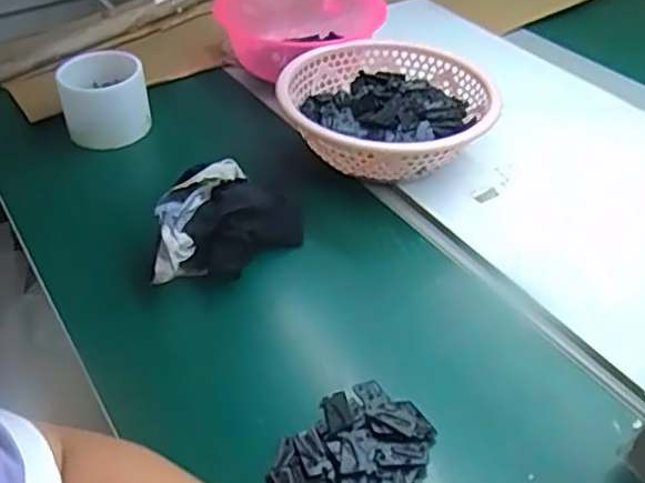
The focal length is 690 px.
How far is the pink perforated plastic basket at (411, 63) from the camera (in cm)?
68.2
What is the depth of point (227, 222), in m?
0.564
